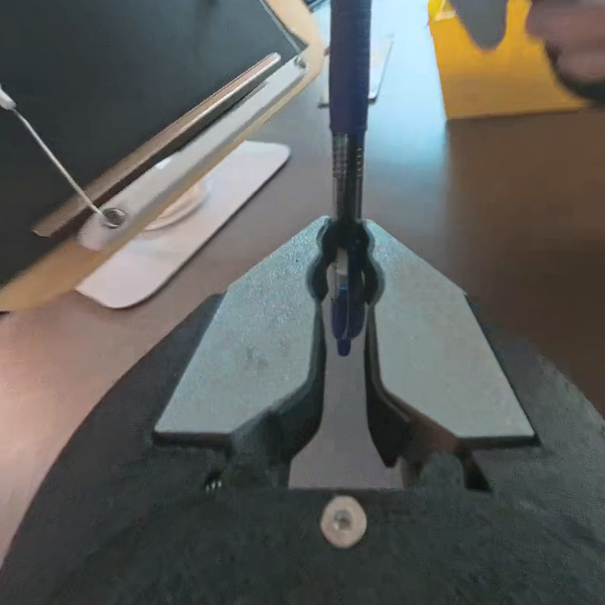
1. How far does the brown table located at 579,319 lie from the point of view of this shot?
18.6cm
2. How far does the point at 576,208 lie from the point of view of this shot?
22.6cm
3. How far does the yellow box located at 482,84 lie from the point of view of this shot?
29.1cm
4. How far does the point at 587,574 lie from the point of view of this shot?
4.6cm
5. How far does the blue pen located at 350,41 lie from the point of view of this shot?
8.5cm
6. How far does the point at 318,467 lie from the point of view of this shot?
19.3cm
